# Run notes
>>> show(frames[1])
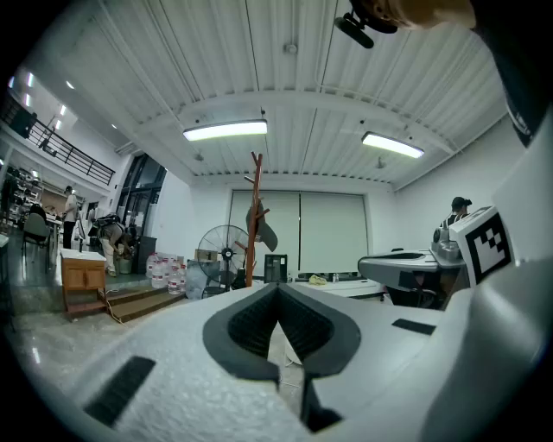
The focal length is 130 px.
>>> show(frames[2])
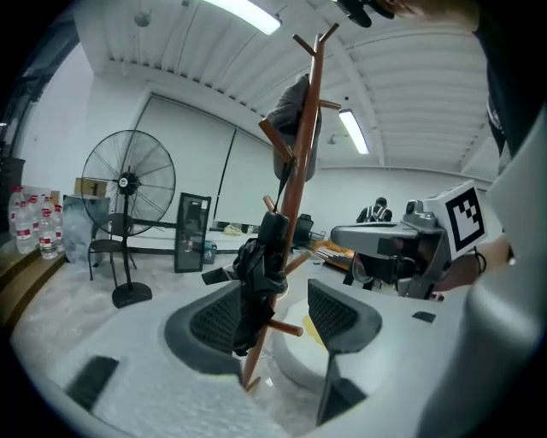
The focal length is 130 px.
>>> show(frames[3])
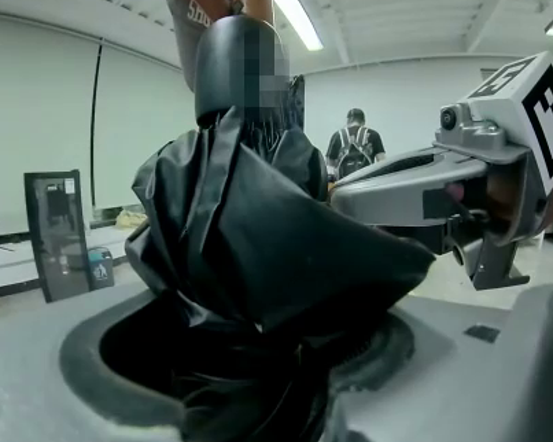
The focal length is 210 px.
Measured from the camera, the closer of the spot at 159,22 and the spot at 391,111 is the spot at 159,22.
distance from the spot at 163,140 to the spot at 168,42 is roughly 1.36 m
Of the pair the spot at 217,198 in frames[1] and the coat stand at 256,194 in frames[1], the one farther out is the spot at 217,198 in frames[1].
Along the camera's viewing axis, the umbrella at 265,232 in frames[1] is 0.68 m out.
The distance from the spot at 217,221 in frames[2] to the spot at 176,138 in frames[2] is 1.78 m.
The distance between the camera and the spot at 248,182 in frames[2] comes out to 2.75 m.
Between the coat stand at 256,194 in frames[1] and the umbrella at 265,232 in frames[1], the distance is 0.22 m.
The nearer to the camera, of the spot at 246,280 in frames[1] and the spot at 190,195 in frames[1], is the spot at 246,280 in frames[1].
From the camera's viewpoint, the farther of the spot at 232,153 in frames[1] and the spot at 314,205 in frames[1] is the spot at 314,205 in frames[1].
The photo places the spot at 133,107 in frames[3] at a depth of 1.85 m.
